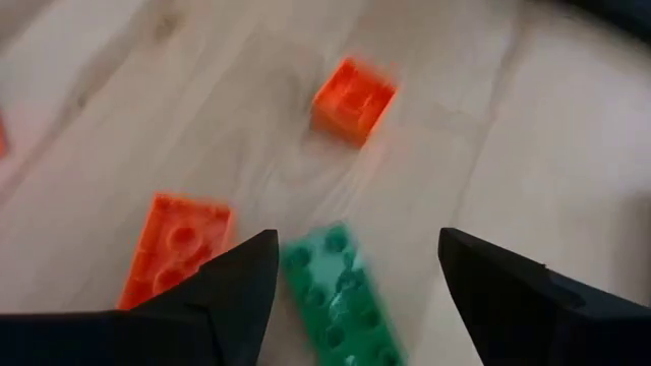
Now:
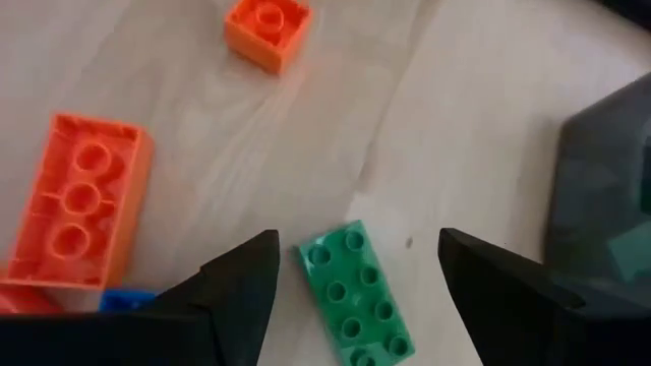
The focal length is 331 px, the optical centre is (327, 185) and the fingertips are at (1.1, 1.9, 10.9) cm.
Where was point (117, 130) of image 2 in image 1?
[209, 212]
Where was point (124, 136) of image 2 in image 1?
[215, 218]
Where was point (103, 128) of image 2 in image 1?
[196, 209]
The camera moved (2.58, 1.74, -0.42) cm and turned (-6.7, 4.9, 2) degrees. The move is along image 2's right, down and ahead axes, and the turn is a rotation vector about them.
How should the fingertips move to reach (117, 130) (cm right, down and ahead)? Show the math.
In image 1: (209, 212)
Lens distortion: small
With the camera's turn undone = (209, 212) rotated by (6.7, -4.9, -2) degrees = (177, 178)
Parallax in x = 177 - 117 = 60 px
Pixels from centre = 177 - 327 = -150 px
Depth = (focal length * move right - pixels from centre * move ahead) / parallax = (331 * 2.58 - (-150) * (-0.42)) / 60 = (853.98 - 63) / 60 = 790.98 / 60 = 13.2 cm
Right of the camera = (x - centre x) * depth / focal length = (117 - 327) * 13.2 / 331 = -8.4 cm
Down from the camera = (y - centre y) * depth / focal length = (130 - 185) * 13.2 / 331 = -2.2 cm
From the fingertips = (right, down, depth) - fingertips = (-8.4, -2.2, 13.2) - (1.1, 1.9, 10.9) = (-9.5, -4.1, 2.3) cm
Between the fingers? no
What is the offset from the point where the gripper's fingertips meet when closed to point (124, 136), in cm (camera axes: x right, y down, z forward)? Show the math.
In image 1: (215, 218)
Lens distortion: small
With the camera's turn undone = (215, 218) rotated by (6.7, -4.9, -2) degrees = (184, 184)
Parallax in x = 184 - 124 = 60 px
Pixels from centre = 184 - 327 = -143 px
Depth = (focal length * move right - pixels from centre * move ahead) / parallax = (331 * 2.58 - (-143) * (-0.42)) / 60 = (853.98 - 60.06) / 60 = 793.92 / 60 = 13.2 cm
Right of the camera = (x - centre x) * depth / focal length = (124 - 327) * 13.2 / 331 = -8.1 cm
Down from the camera = (y - centre y) * depth / focal length = (136 - 185) * 13.2 / 331 = -2.0 cm
From the fingertips = (right, down, depth) - fingertips = (-8.1, -2.0, 13.2) - (1.1, 1.9, 10.9) = (-9.2, -3.9, 2.3) cm
Between the fingers? no
